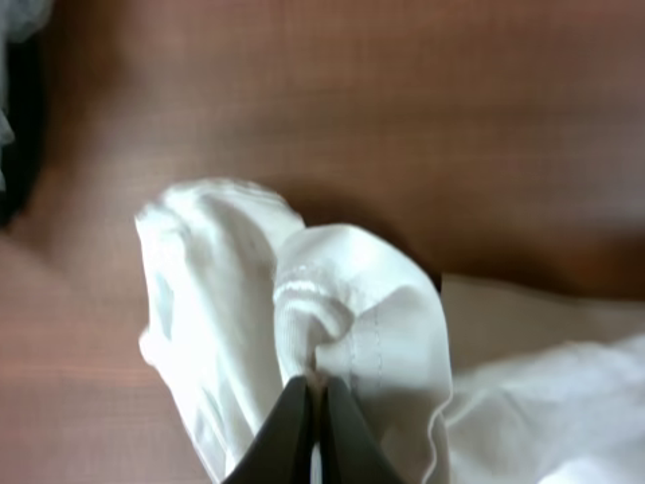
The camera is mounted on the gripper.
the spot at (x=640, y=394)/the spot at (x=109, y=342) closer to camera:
The spot at (x=640, y=394).
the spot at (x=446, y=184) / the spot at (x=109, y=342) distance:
22.1 cm.
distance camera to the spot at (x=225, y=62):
24.0 cm.
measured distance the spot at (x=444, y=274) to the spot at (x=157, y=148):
17.9 cm.
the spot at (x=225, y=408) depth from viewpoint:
24.2 cm.
